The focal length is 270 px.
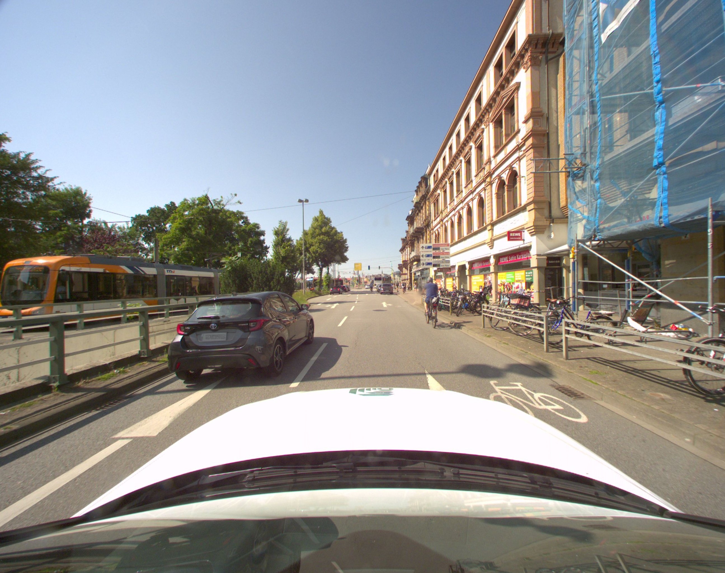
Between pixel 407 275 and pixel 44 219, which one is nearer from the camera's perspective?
pixel 44 219

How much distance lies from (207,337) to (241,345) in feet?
1.72

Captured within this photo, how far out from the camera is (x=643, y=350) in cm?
544

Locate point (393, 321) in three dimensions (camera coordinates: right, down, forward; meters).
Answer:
(1.06, 1.44, 10.89)

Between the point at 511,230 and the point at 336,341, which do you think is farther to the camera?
the point at 511,230

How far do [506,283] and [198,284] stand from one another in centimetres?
2188

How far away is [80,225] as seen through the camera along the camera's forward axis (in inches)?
1555

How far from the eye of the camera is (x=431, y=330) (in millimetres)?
8770

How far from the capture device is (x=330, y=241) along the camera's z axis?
4257 centimetres

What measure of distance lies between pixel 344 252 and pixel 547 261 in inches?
1423

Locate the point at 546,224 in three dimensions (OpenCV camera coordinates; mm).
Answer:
(8540, -2844, 12922)

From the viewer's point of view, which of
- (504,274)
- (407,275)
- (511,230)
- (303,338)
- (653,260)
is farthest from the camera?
(407,275)

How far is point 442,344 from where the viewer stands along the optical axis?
6.74 m

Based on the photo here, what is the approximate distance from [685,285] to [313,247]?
3835 cm

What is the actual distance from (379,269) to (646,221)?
219ft

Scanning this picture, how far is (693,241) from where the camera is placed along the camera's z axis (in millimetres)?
6777

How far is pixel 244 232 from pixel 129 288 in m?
36.6

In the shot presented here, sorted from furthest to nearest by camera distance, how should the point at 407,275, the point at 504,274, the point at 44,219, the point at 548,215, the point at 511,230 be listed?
the point at 407,275, the point at 44,219, the point at 504,274, the point at 511,230, the point at 548,215

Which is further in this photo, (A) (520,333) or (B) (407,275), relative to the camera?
(B) (407,275)

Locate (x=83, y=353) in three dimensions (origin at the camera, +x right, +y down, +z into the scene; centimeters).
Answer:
(-885, 211, 846)

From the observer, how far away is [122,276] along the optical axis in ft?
54.4

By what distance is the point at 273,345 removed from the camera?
4651 mm

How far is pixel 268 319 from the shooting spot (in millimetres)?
4615
